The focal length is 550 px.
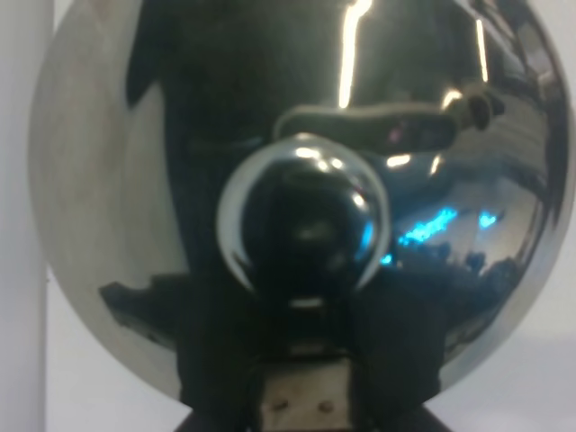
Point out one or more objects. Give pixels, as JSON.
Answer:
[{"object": "knobbed lid", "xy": [305, 226]}]

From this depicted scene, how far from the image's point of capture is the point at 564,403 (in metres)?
0.216
